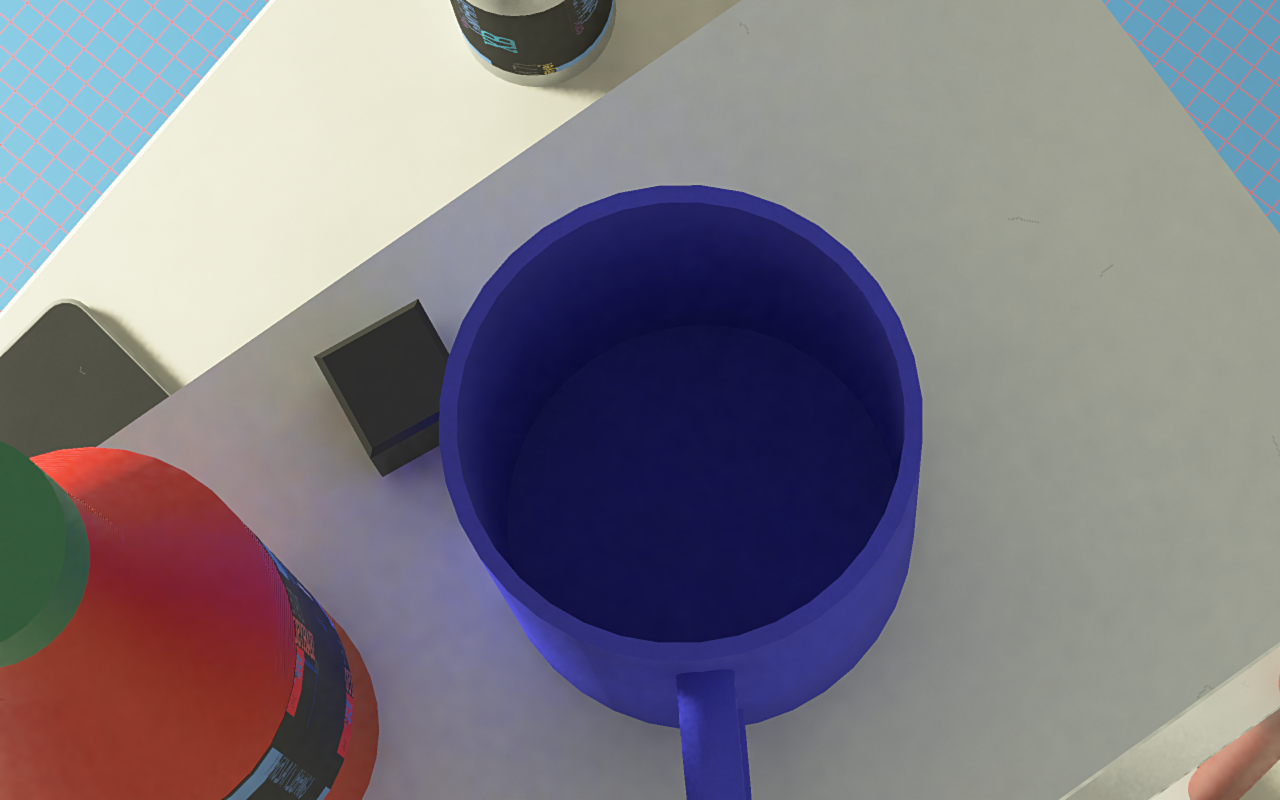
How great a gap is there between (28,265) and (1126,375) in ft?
4.567

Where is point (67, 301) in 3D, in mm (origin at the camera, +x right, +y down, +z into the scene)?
(-199, -34, 1391)

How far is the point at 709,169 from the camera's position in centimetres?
77.9

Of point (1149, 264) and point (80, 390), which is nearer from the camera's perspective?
point (1149, 264)

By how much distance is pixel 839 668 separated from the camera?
0.743m

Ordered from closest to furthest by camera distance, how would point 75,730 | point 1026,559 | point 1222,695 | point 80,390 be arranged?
point 75,730, point 1026,559, point 1222,695, point 80,390

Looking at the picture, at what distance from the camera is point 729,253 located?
2.317 feet

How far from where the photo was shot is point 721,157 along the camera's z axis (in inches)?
30.70

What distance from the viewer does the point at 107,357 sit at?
138.6 centimetres

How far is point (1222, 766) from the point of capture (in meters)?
1.216

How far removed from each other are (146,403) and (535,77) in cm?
17.6

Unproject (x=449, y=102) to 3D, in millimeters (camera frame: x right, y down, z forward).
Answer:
(-67, -104, 1405)

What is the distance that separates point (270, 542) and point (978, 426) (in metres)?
0.138

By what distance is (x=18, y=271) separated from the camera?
6.872 feet

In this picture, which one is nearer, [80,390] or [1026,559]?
[1026,559]

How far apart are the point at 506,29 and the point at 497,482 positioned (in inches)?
23.99

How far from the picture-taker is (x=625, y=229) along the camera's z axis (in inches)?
27.02
